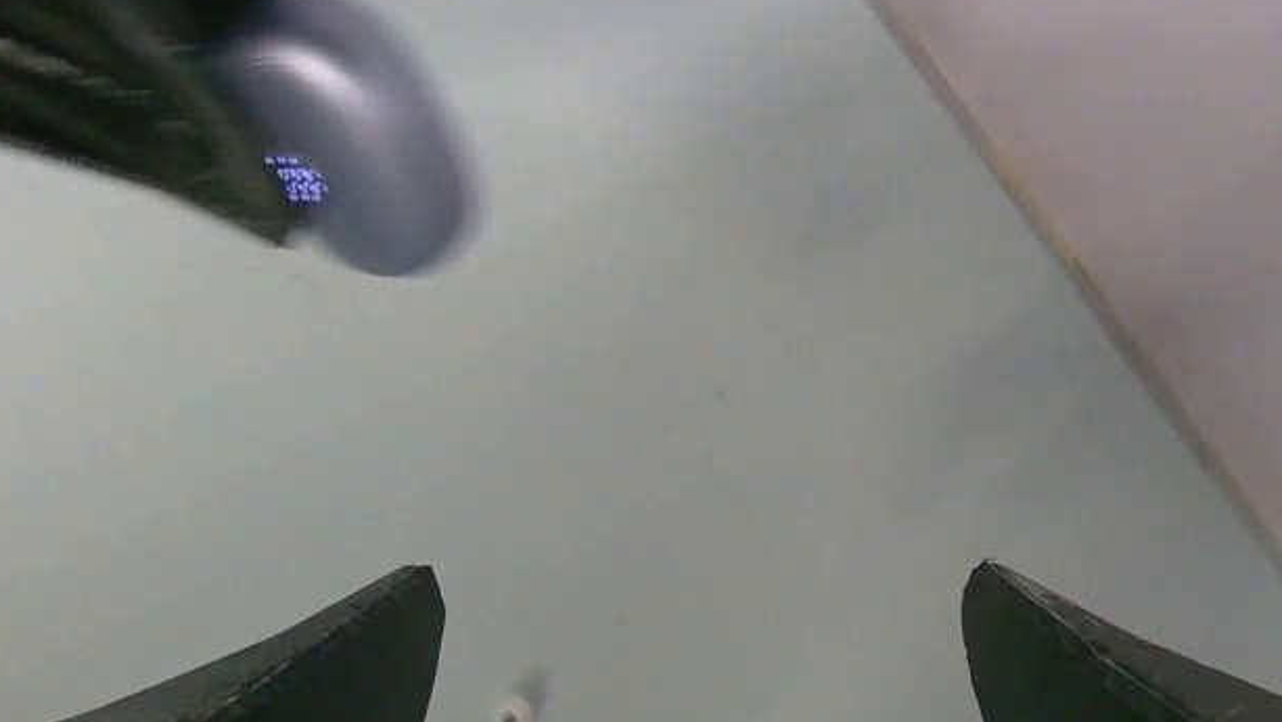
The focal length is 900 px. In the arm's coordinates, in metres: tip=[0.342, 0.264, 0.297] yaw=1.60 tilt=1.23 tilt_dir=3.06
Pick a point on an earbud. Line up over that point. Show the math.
Earbud: pixel (310, 61)
Spot straight below the gripper: (520, 707)
Offset right in the image ~ -0.076 m
Offset up in the image ~ 0.104 m
Image right, in the arm's axes = (cos(yaw), sin(yaw)) = (cos(1.60), sin(1.60)) = (-0.029, 1.000)
Image up, in the arm's axes = (-sin(yaw), cos(yaw)) = (-1.000, -0.029)
Move = offset right * image right + offset up * image up = -0.076 * (-0.029, 1.000) + 0.104 * (-1.000, -0.029) = (-0.102, -0.079) m
New position = tip + move = (0.342, 0.264) + (-0.102, -0.079) = (0.240, 0.185) m
Length of the move = sqrt((-0.102)**2 + (-0.079)**2) = 0.129 m
Lined up before the move (within 0.02 m)? 0.129 >= 0.02, so no
